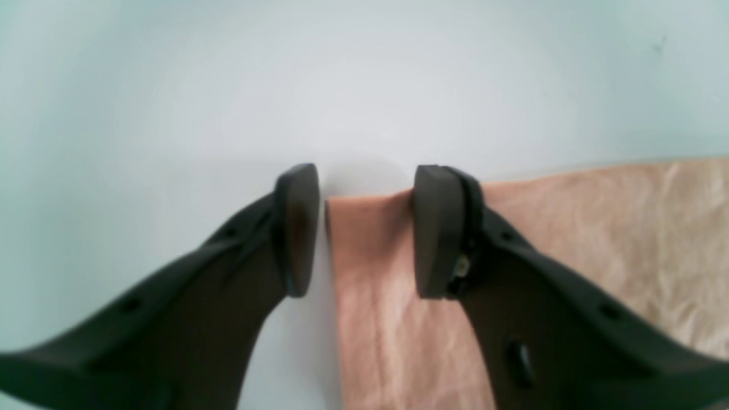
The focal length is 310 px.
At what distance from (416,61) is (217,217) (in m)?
0.098

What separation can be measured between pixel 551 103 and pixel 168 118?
151 mm

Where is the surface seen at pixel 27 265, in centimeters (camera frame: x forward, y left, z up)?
(11.5, 13.1, -2.2)

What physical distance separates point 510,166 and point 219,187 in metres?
0.112

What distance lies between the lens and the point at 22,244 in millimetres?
116

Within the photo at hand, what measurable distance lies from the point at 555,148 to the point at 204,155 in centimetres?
13.6

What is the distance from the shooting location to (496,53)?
0.123 metres

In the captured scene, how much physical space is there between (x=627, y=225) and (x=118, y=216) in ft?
0.645

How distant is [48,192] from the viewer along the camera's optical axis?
119mm

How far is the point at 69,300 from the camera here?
11.4 cm

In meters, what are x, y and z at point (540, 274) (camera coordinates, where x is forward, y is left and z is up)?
(0.064, -0.036, -0.014)

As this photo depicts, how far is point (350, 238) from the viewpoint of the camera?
0.386 ft

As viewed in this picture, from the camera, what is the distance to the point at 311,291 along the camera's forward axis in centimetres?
11.8

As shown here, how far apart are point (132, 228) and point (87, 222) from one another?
18 millimetres

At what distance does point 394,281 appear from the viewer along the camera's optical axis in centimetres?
11.8

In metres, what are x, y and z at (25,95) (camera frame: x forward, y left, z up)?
(0.123, 0.142, 0.046)

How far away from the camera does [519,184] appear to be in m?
0.120

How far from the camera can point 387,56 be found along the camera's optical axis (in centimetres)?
12.3
